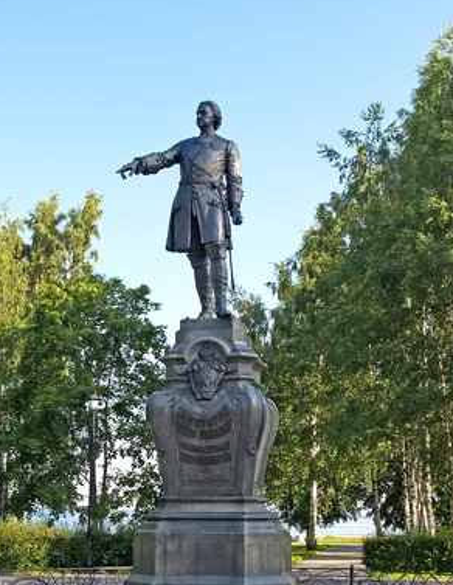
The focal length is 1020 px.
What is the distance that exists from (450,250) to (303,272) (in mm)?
14037

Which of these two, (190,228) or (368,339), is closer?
(190,228)

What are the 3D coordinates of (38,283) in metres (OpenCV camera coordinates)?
(-9.24, -0.46, 50.13)

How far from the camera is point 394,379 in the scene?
32.0 meters

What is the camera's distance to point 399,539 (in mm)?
30331

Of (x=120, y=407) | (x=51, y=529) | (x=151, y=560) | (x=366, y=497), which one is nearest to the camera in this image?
(x=151, y=560)

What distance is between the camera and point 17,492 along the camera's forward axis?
40.1 metres

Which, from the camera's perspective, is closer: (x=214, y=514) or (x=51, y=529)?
(x=214, y=514)

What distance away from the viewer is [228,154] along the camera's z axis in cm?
1482

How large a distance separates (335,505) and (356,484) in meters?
6.19

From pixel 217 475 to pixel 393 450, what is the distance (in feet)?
85.7

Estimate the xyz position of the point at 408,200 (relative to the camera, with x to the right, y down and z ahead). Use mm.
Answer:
(5774, -2889, 32838)

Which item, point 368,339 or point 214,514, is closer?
point 214,514

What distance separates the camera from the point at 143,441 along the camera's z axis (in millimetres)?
37614

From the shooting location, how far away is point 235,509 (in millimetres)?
13000

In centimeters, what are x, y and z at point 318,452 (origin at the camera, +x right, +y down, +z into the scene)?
(377, 652, 4158)

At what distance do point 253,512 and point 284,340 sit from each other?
28.3 m

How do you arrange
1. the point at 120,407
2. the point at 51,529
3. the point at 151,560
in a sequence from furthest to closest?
the point at 120,407 > the point at 51,529 > the point at 151,560

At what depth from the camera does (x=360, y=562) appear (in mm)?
34852

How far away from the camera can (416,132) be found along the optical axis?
33.6 m

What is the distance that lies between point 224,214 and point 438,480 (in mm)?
25638

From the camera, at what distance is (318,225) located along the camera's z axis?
44447mm

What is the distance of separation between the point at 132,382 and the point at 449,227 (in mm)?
13459
